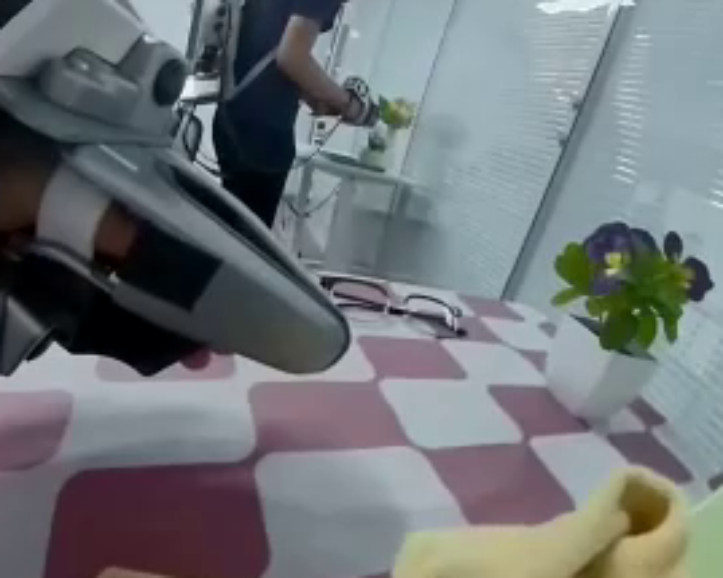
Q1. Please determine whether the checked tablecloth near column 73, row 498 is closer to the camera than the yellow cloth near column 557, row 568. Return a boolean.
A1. false

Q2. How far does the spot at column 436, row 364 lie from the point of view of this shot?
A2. Measured from the camera, the spot at column 436, row 364 is 31.3 centimetres away.

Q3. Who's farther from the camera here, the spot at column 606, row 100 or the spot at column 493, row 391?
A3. Depth comparison of the spot at column 606, row 100 and the spot at column 493, row 391: the farther is the spot at column 606, row 100.

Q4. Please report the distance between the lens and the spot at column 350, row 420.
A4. From the viewpoint of this photo, the spot at column 350, row 420 is 22.0 centimetres away.

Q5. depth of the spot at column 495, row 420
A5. Seen from the camera, the spot at column 495, row 420 lies at a depth of 25.5 centimetres.

